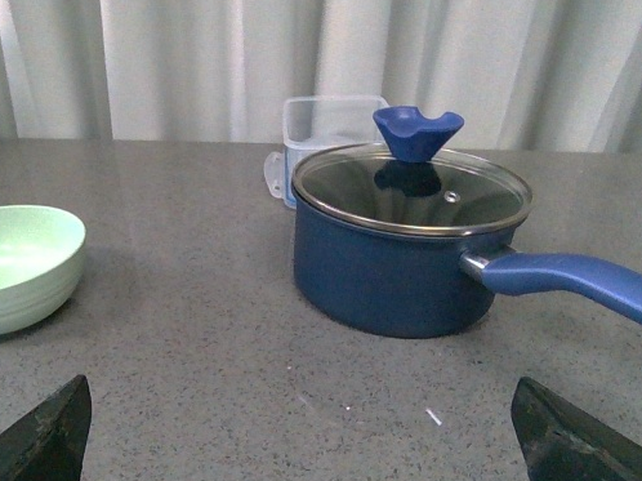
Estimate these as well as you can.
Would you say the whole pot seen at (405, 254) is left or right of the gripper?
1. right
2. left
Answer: 1. right
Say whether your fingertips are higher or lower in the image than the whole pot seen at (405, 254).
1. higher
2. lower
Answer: 2. lower
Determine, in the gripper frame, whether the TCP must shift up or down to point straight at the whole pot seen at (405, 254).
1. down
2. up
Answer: 1. down
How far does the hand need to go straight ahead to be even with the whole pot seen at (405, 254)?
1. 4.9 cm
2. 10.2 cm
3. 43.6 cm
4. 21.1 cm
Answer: 4. 21.1 cm
